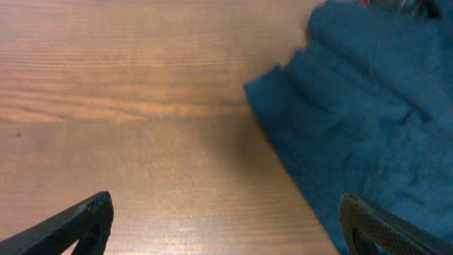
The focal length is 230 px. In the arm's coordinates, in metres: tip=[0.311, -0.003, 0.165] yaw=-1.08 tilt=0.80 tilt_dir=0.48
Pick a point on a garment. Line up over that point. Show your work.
Garment: pixel (352, 106)
Where the gripper would land: (224, 214)
Error right in the image: about 0.162 m
Error up in the image: about 0.128 m
Image right, in the arm's axes = (cos(yaw), sin(yaw)) = (cos(-1.08), sin(-1.08)) = (0.471, -0.882)
Image up, in the arm's axes = (-sin(yaw), cos(yaw)) = (0.882, 0.471)
Move = error right * image right + error up * image up = 0.162 * (0.471, -0.882) + 0.128 * (0.882, 0.471) = (0.189, -0.083) m
New position = tip + move = (0.311, -0.003) + (0.189, -0.083) = (0.500, -0.086) m
Distance to move = sqrt(0.189^2 + (-0.083)^2) = 0.206 m
Lined up before the move (within 0.02 m)? 0.206 >= 0.02, so no
